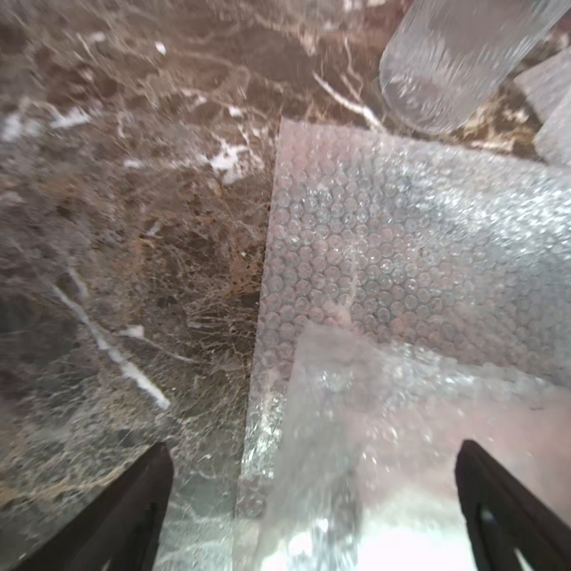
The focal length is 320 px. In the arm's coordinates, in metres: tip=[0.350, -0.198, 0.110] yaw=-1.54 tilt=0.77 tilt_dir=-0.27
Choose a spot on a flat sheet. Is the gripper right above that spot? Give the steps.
Flat sheet: pixel (457, 247)
Going straight down, the gripper lands at: (265, 415)
Error right in the image ≈ 0.138 m
Error up in the image ≈ 0.107 m
Image right, in the arm's axes = (cos(yaw), sin(yaw)) = (cos(-1.54), sin(-1.54)) = (0.031, -1.000)
Image up, in the arm's axes = (-sin(yaw), cos(yaw)) = (1.000, 0.031)
Move = error right × image right + error up × image up = 0.138 × (0.031, -1.000) + 0.107 × (1.000, 0.031) = (0.111, -0.135) m
Goal = tip + move = (0.350, -0.198) + (0.111, -0.135) = (0.461, -0.333) m
Distance to move = √(0.111² + (-0.135)²) = 0.175 m
Lined up (within 0.02 m)? 0.175 ≥ 0.02, so no
